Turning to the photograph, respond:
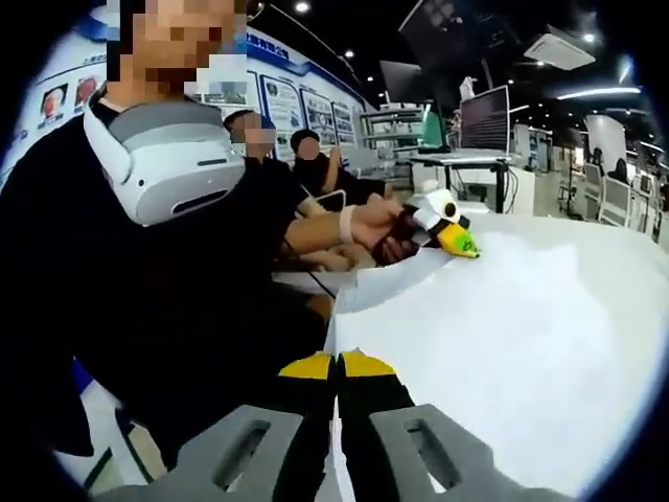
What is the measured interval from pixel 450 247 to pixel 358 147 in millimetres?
4493

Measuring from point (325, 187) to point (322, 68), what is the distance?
2611 mm

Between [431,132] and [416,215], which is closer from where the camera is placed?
[416,215]

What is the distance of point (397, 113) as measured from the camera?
4191mm

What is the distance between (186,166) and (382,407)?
0.697 ft

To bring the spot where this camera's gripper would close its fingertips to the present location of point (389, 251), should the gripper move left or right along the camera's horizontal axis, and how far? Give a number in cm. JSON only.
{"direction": "right", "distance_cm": 6.7}

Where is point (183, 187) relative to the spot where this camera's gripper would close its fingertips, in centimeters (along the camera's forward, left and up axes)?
(2.7, 14.5, 11.4)

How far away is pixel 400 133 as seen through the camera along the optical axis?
407.0 cm

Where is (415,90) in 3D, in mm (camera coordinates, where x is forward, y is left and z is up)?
(1154, -560, 1144)

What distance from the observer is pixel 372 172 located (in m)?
3.78

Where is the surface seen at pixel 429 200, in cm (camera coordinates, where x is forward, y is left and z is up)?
(28.9, -13.4, 7.7)

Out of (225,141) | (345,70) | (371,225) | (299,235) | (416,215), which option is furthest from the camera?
(345,70)

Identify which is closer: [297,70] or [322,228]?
[322,228]

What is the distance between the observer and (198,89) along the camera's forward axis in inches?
37.38

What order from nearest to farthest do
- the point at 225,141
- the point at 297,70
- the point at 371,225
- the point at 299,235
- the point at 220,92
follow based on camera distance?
the point at 225,141, the point at 371,225, the point at 299,235, the point at 220,92, the point at 297,70

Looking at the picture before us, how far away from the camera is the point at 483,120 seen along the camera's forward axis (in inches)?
21.34

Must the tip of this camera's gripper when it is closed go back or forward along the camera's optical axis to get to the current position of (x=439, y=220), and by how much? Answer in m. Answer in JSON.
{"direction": "forward", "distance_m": 0.119}

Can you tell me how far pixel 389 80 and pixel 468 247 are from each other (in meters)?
1.51

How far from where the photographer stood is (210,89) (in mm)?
1040

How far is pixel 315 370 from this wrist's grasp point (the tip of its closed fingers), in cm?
4.6

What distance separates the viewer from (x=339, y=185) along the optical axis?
1758 millimetres

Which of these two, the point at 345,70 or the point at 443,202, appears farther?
the point at 345,70

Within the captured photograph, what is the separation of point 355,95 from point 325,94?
202.8 cm

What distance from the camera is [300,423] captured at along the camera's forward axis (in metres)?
0.05

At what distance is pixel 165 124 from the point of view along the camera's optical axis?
0.13 meters

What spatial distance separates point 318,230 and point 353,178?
1.61 metres

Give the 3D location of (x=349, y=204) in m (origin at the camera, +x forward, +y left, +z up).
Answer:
(1.814, -0.120, 0.416)
